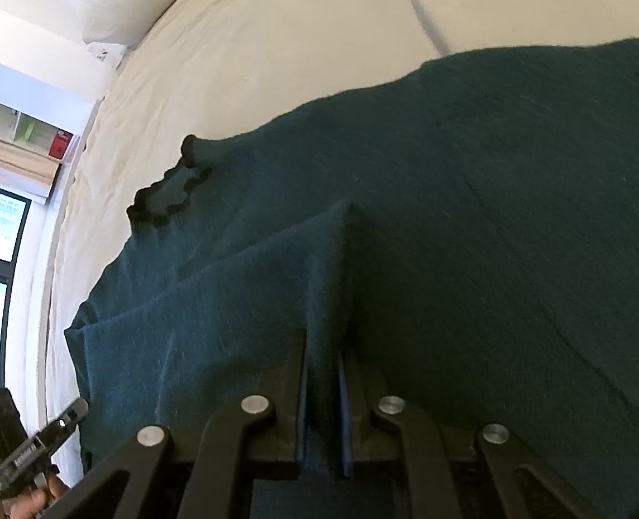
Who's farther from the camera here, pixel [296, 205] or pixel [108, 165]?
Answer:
pixel [108, 165]
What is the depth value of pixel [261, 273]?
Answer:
approx. 15.9 centimetres
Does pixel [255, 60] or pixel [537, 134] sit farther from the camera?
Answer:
pixel [255, 60]
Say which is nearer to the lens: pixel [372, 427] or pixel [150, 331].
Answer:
pixel [372, 427]
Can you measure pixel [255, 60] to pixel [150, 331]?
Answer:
approx. 22.7 centimetres
